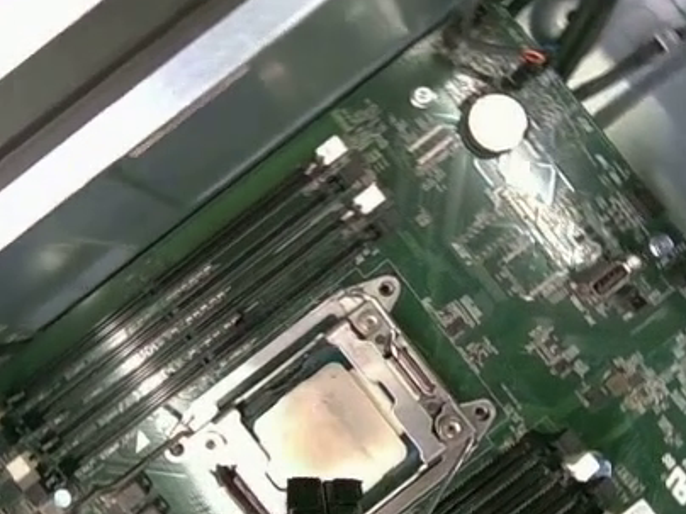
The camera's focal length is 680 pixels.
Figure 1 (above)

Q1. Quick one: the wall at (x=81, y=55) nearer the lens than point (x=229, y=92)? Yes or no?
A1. yes

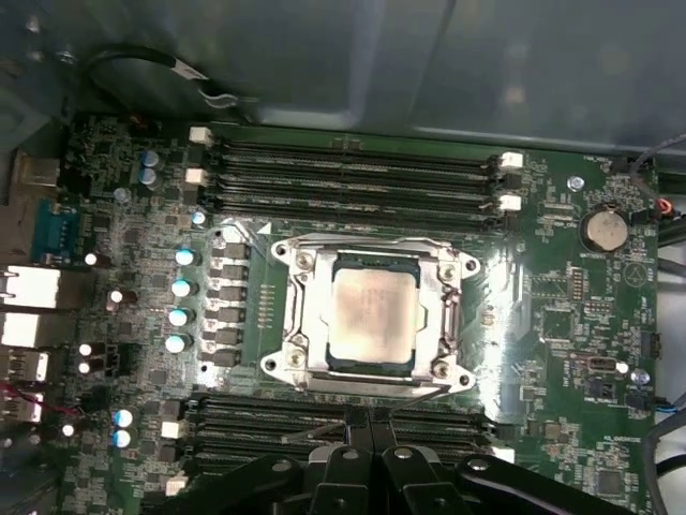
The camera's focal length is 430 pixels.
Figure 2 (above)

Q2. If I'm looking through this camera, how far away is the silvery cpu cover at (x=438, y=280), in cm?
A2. ~20.5 centimeters

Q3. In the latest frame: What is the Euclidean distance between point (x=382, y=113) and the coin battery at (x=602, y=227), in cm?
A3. ~12.2 centimeters

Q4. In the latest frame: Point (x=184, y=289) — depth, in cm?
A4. ~20.0 centimeters

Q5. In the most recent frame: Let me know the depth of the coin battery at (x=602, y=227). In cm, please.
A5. ~20.9 centimeters

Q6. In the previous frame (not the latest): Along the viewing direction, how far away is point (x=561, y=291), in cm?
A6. ~24.9 centimeters

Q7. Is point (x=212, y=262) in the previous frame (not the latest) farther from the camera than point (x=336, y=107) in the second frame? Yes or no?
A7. yes

